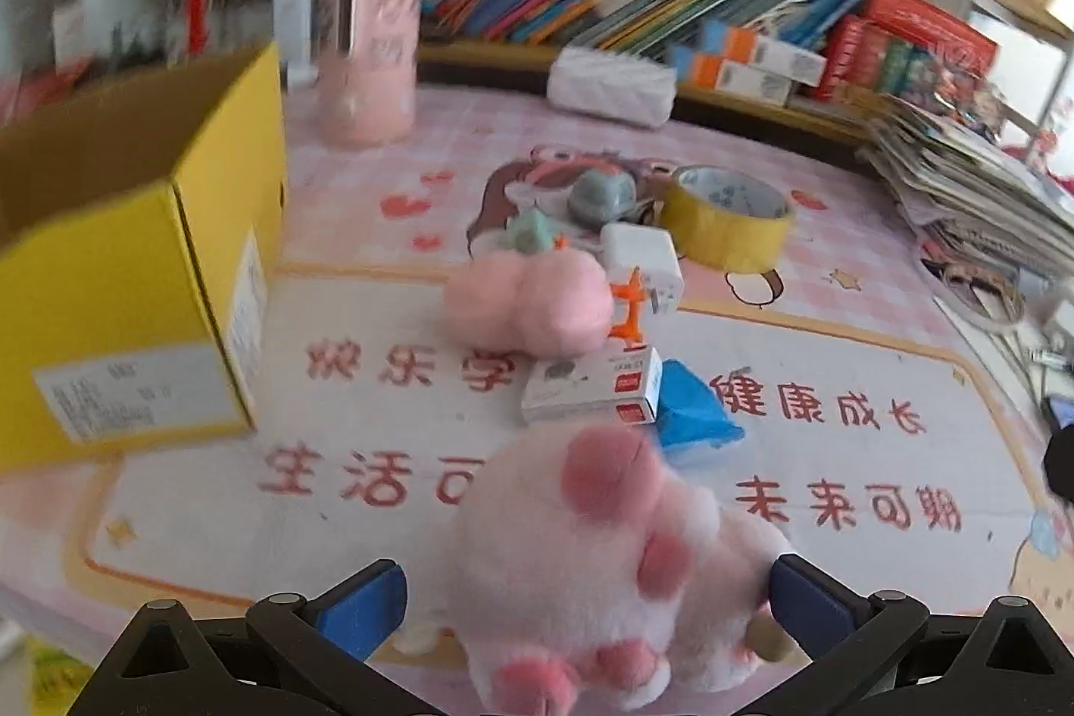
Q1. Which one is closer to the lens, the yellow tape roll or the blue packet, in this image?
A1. The blue packet is the nearer one.

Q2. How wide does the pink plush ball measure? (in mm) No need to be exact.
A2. I'd put it at 45 millimeters.

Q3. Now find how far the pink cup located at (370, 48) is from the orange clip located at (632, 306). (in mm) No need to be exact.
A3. Roughly 309 millimeters in a straight line.

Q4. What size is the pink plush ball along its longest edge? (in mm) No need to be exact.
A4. I make the pink plush ball about 76 millimeters.

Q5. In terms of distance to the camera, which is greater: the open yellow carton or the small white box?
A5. The small white box, by depth.

